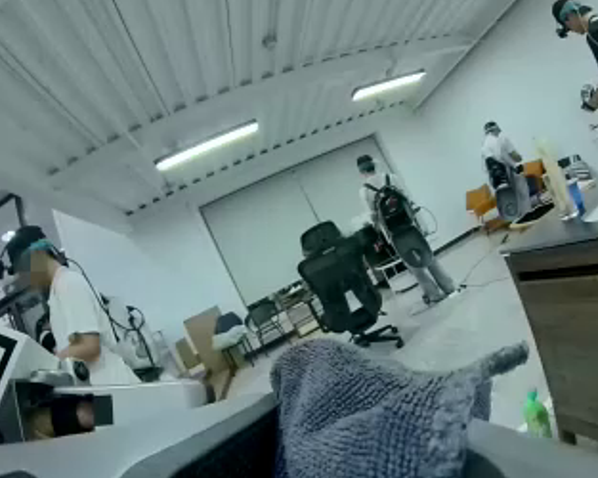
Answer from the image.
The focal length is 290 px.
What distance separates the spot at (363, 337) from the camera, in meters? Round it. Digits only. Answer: 2.36
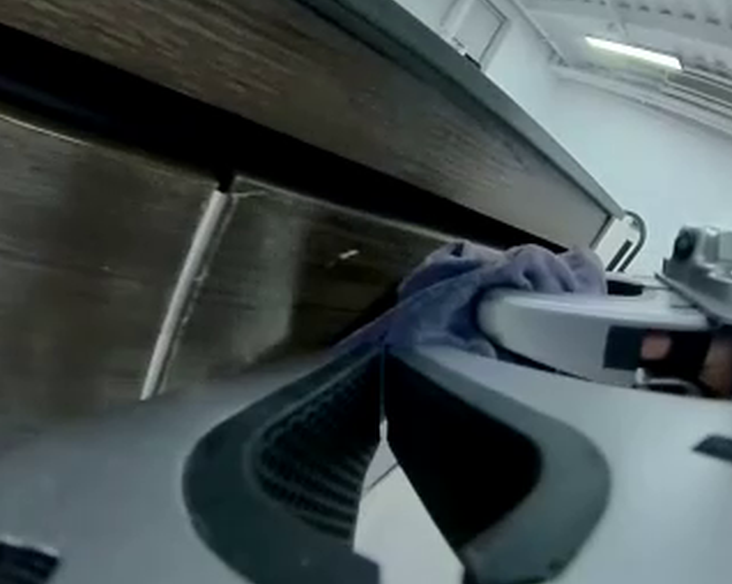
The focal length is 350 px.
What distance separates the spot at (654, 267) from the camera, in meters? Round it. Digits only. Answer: 3.32
